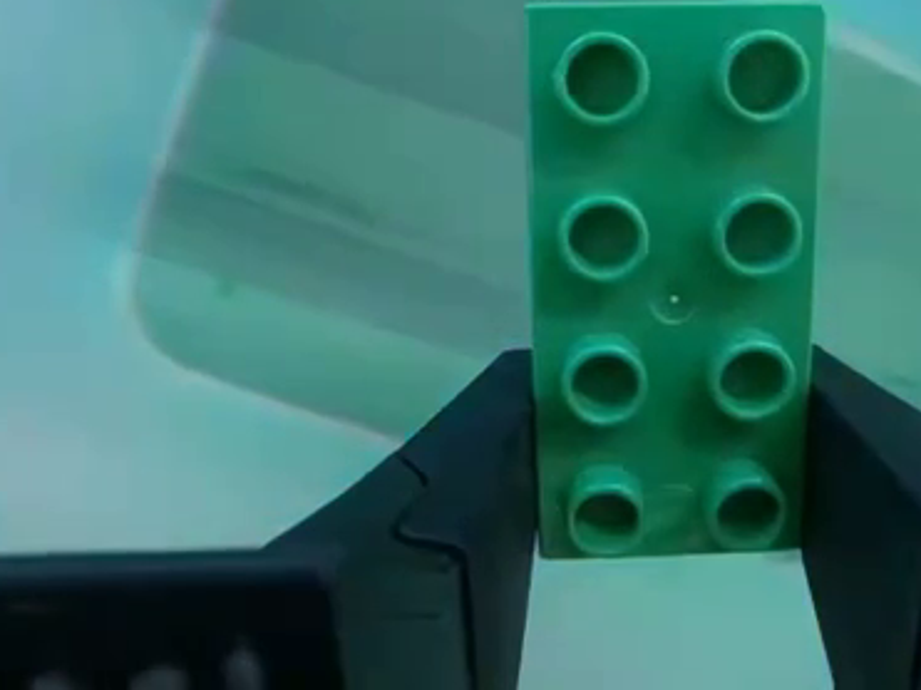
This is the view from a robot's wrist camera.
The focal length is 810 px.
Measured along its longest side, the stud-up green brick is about 2.4 in.
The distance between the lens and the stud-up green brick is 3.3 in.
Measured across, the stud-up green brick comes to 1.2 in.
